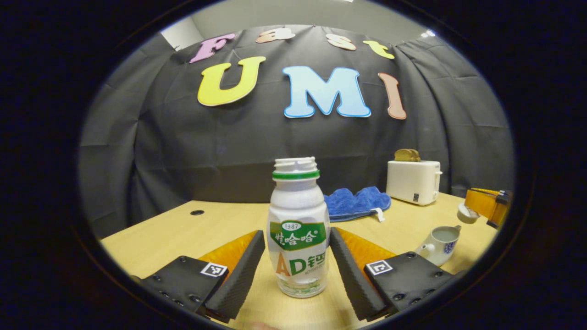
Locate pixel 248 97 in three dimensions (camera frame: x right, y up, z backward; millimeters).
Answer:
(-195, 342, -544)

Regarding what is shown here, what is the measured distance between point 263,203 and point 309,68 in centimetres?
73.6

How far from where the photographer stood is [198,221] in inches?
14.93

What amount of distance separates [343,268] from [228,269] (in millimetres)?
85

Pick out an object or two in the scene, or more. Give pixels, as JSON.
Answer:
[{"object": "teapot lid", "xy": [467, 214]}]

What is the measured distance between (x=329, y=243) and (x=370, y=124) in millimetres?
622

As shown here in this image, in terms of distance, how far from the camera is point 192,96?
52.6 centimetres

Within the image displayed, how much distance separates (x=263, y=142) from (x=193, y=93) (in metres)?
0.51

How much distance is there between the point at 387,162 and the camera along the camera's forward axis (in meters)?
0.59

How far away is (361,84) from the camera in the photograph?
56.2 centimetres

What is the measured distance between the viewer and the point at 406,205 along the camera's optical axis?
398 millimetres

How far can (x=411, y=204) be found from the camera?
15.53 inches

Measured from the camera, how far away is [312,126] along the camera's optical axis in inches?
22.10

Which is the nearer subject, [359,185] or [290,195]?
[290,195]

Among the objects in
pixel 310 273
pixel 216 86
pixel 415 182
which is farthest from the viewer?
pixel 216 86

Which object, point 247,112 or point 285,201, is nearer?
point 285,201

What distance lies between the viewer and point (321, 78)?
0.55m

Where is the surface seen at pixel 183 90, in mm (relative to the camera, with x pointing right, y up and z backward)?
(-609, 479, -519)
